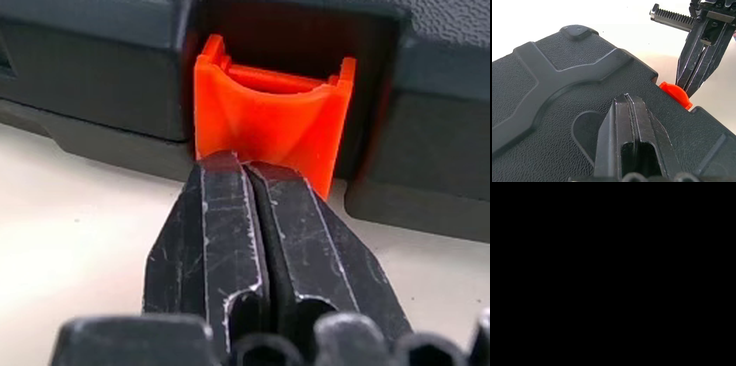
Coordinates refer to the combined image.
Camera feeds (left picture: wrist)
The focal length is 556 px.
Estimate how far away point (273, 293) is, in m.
0.063
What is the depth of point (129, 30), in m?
0.095
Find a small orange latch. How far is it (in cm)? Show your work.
Location: (274, 111)
Opposite edges: (193, 94), (342, 128)
Apparent size = sqrt((342 - 193)^2 + (128 - 94)^2) = 153 px
Real size ≈ 2.6 cm
Depth = focal length * real size / apparent size = 556 * 2.6 / 153 = 9.4 cm
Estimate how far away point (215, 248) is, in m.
0.066
